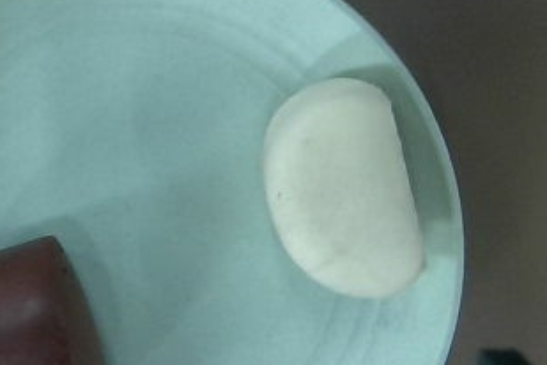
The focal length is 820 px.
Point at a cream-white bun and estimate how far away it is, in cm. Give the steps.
Position in the image: (346, 186)
Endpoints: (314, 84), (362, 296)
Apparent size = √((362 − 314)² + (296 − 84)²) = 217 px
Physical size ≈ 6.5 cm
Distance = focal length × physical size / apparent size = 820 × 6.5 / 217 = 24.6 cm
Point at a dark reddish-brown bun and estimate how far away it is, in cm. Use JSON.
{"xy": [30, 346], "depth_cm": 23.0}
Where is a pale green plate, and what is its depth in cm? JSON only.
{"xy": [117, 130], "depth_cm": 26.7}
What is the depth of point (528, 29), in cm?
28.0
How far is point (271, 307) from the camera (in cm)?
27.4
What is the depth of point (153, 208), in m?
0.269
